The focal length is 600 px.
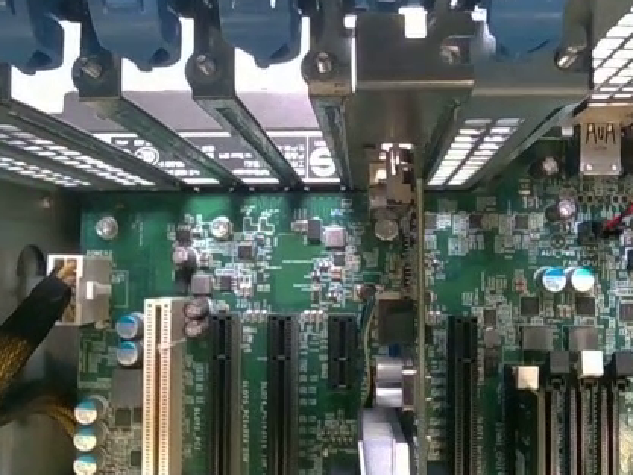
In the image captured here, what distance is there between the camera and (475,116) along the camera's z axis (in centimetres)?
11.3

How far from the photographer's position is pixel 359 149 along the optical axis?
0.482 feet

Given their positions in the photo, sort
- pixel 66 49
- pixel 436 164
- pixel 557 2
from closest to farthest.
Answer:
pixel 557 2 < pixel 66 49 < pixel 436 164

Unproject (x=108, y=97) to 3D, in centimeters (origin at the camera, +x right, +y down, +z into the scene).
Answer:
(-3.7, -2.5, 10.9)

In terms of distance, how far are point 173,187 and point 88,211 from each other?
0.04 m

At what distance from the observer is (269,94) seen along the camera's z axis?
109mm

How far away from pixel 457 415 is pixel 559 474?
0.04 meters

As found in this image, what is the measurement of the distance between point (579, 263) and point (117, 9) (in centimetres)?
16.9

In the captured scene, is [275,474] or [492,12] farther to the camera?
[275,474]

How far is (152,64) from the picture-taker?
0.10m

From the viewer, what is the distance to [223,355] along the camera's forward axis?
0.21 metres

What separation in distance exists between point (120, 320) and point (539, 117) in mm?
156

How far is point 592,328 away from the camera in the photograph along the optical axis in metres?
0.20

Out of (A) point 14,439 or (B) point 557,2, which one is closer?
(B) point 557,2

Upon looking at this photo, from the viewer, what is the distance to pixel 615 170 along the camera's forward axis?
0.19m

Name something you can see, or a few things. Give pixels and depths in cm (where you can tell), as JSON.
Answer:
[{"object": "gpu", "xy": [418, 273]}, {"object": "green motherboard", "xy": [281, 246], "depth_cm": 21.3}]

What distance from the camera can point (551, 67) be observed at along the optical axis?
99mm

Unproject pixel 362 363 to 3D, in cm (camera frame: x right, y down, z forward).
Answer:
(1.6, 4.4, 20.7)
